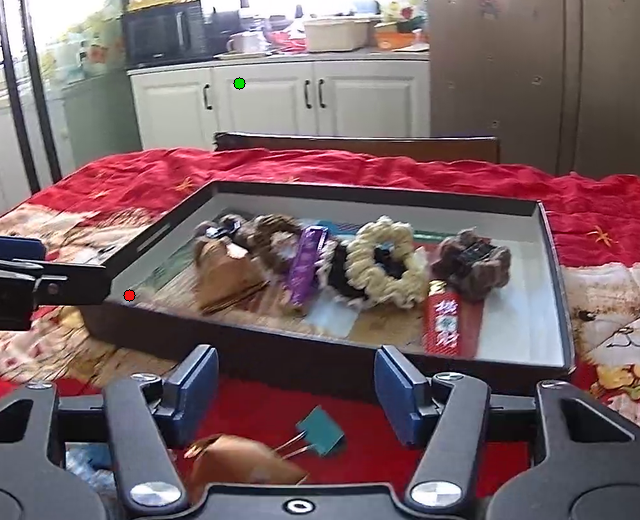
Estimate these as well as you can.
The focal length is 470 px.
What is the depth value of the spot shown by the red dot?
13.9 inches
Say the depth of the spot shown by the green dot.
72.7 inches
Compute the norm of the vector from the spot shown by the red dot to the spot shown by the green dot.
66.1 inches
